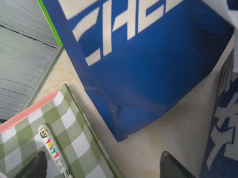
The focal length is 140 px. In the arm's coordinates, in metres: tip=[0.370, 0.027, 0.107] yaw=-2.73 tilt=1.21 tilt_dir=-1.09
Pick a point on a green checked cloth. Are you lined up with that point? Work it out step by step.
Green checked cloth: pixel (16, 149)
Spot straight below the gripper: (114, 177)
Offset right in the image: about -0.138 m
Offset up in the image: about 0.035 m
Image right, in the arm's axes = (cos(yaw), sin(yaw)) = (cos(-2.73), sin(-2.73)) = (-0.916, -0.400)
Image up, in the arm's axes = (-sin(yaw), cos(yaw)) = (0.400, -0.916)
Move = offset right * image right + offset up * image up = -0.138 * (-0.916, -0.400) + 0.035 * (0.400, -0.916) = (0.140, 0.023) m
Goal = tip + move = (0.370, 0.027) + (0.140, 0.023) = (0.510, 0.050) m
Distance to move = sqrt(0.140^2 + 0.023^2) = 0.142 m
Lined up (within 0.02 m)? 0.142 >= 0.02, so no
